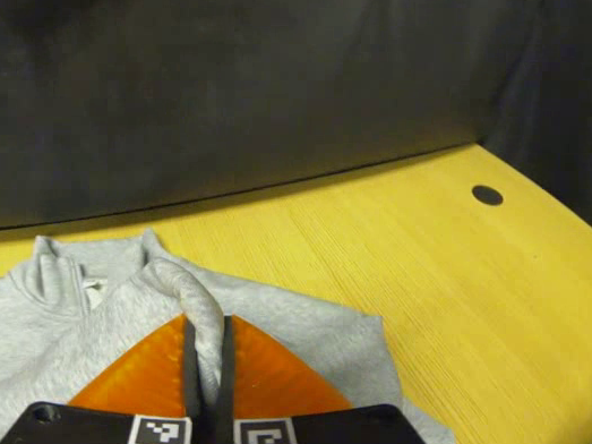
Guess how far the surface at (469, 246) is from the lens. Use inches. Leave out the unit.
19.4
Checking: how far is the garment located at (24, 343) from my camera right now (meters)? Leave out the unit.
0.235
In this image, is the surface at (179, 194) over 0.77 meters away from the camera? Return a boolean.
False
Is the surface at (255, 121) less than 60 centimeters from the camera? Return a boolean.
True
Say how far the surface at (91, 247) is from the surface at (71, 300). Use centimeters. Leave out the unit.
9.4
